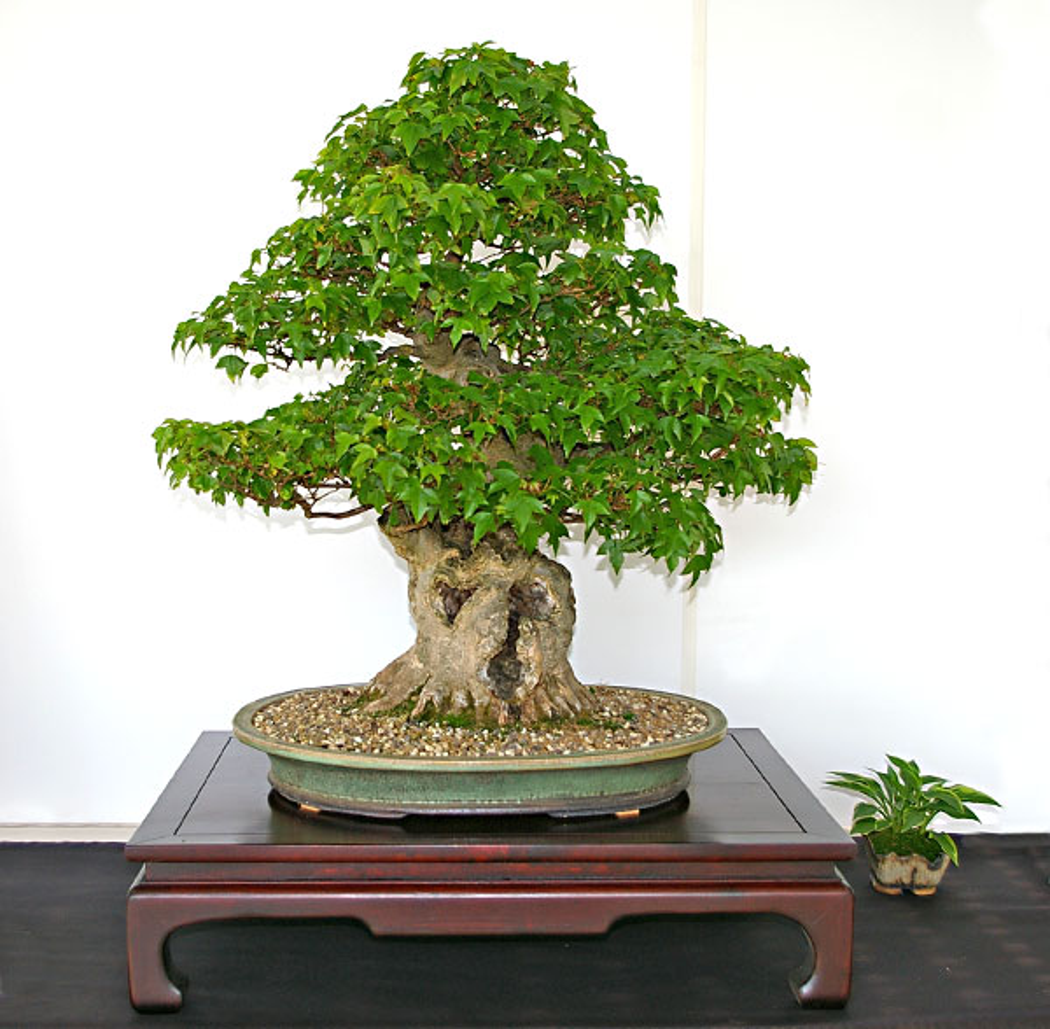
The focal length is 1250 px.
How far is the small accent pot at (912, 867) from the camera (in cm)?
274.4
